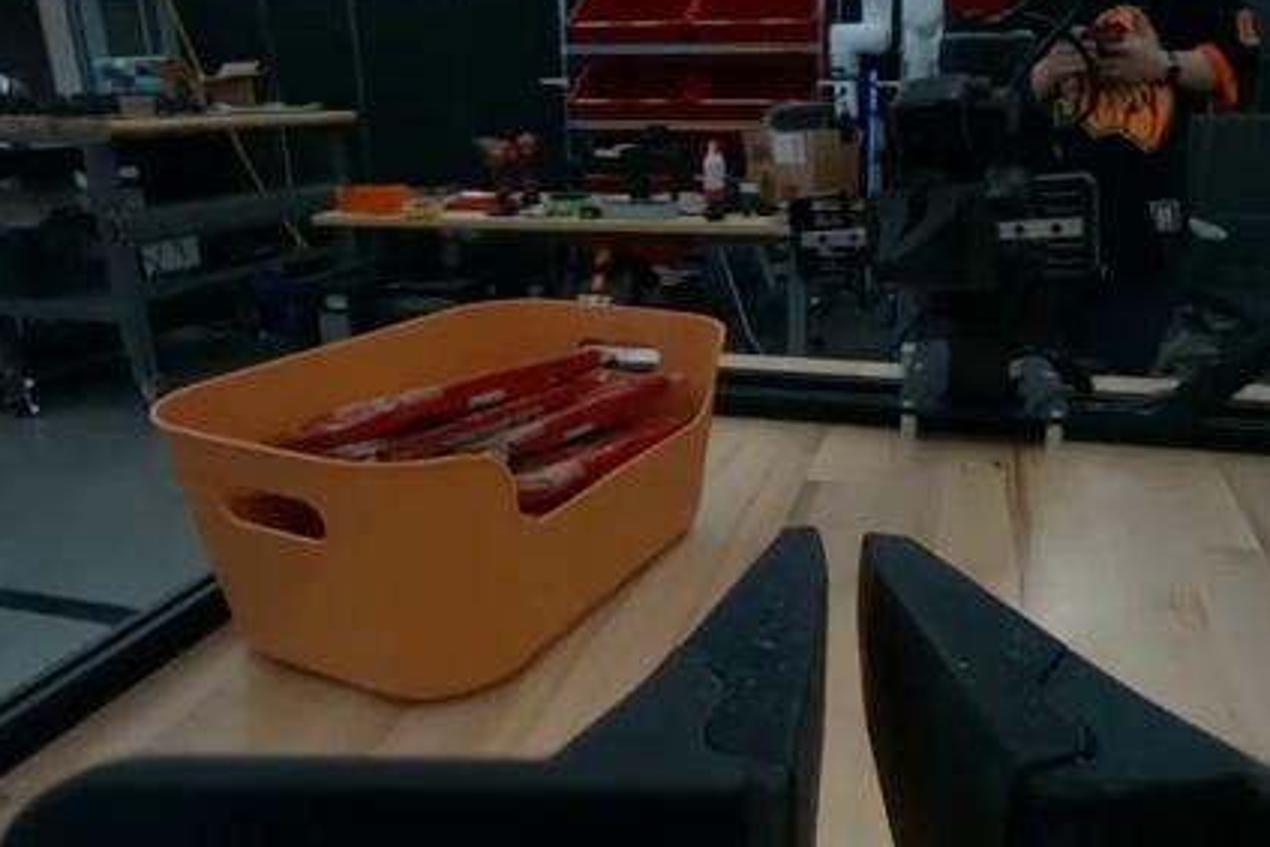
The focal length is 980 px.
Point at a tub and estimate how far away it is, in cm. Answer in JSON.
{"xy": [439, 509], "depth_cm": 38.5}
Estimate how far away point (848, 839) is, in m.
0.345
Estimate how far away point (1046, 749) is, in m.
0.061
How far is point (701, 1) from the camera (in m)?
4.162
